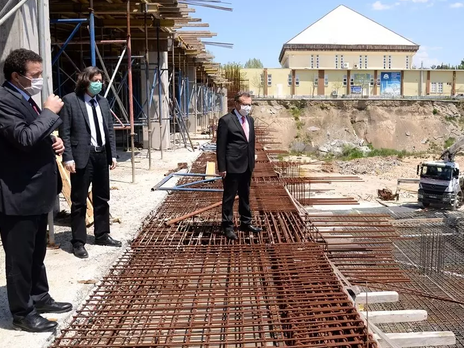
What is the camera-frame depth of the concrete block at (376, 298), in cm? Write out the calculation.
Opposite edges: (355, 299), (398, 296)
Real size across the line of sight ≈ 35.7 cm
Size in the image = sqrt((398 - 355)^2 + (299 - 296)^2) = 43 px
Focal length ≈ 450 px
Depth = focal length * real size / size in the image = 450 * 35.7 / 43 = 373.6 cm
